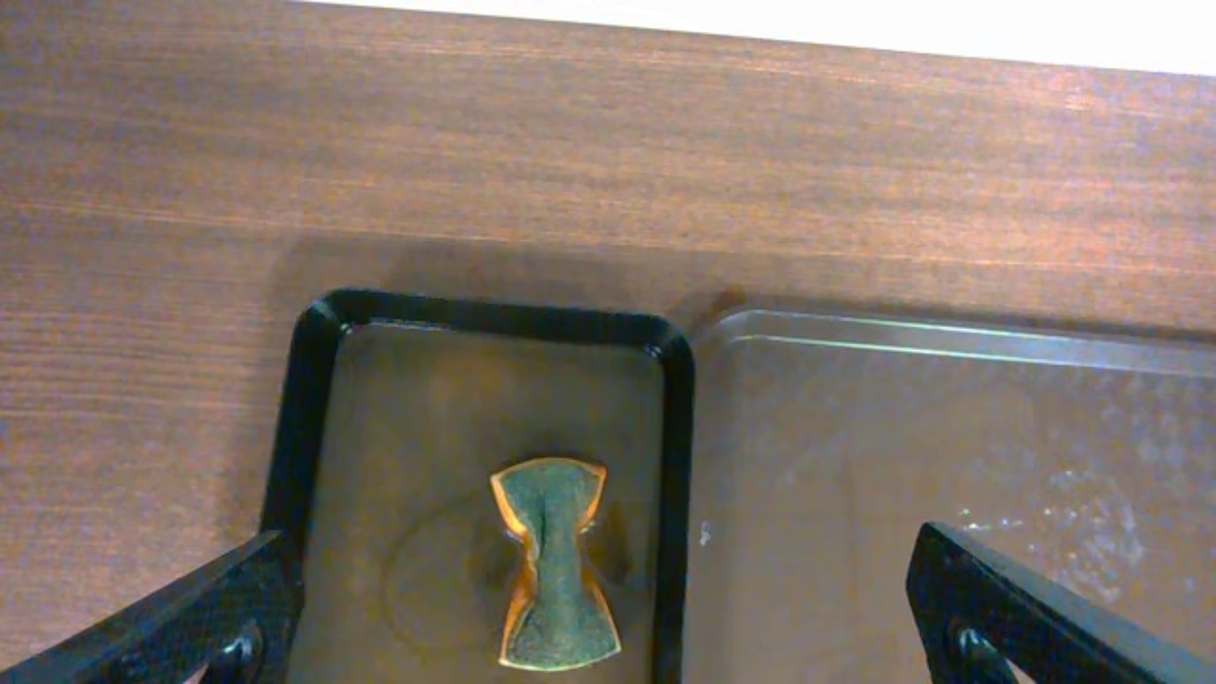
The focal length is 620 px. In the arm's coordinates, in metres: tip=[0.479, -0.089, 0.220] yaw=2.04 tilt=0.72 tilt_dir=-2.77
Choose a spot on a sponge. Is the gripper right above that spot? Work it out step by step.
Sponge: pixel (551, 559)
Spot straight below the gripper: (569, 525)
Error right in the image ≈ -0.008 m
Error up in the image ≈ -0.015 m
Image right, in the arm's axes = (cos(yaw), sin(yaw)) = (cos(2.04), sin(2.04)) = (-0.452, 0.892)
Image up, in the arm's axes = (-sin(yaw), cos(yaw)) = (-0.892, -0.452)
Move = error right · image right + error up · image up = -0.008 · (-0.452, 0.892) + (-0.015) · (-0.892, -0.452) = (0.017, 0.000) m
Target = tip + move = (0.479, -0.089) + (0.017, 0.000) = (0.496, -0.089) m
Distance to move = √(0.017² + 0.000²) = 0.017 m
Lined up (within 0.02 m)? 0.017 < 0.02, so yes
